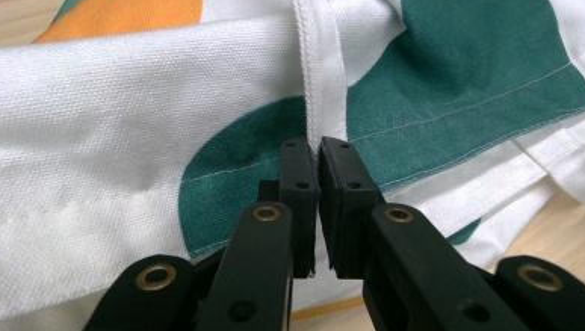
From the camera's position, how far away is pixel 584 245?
0.541ft

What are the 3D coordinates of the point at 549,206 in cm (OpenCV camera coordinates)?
(13.4, 2.1, 17.0)

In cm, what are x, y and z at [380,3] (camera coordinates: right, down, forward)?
(3.7, -6.9, 13.9)

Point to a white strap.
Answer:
(321, 80)

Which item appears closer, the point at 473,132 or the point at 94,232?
the point at 94,232

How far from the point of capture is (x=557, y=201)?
0.172 meters

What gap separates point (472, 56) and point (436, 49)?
2.4 centimetres

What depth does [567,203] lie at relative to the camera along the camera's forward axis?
0.172 metres

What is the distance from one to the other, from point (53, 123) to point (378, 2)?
12.7 centimetres

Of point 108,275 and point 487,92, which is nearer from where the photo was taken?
point 108,275

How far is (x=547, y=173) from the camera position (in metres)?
0.155

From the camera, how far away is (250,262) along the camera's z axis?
60 millimetres

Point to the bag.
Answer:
(124, 135)

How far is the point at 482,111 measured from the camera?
6.15 inches

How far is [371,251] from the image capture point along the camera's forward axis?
3.10 inches

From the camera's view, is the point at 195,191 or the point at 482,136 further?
the point at 482,136

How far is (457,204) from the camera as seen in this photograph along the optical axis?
0.142 metres

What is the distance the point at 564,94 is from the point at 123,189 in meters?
0.210

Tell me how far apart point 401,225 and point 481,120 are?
11.0cm
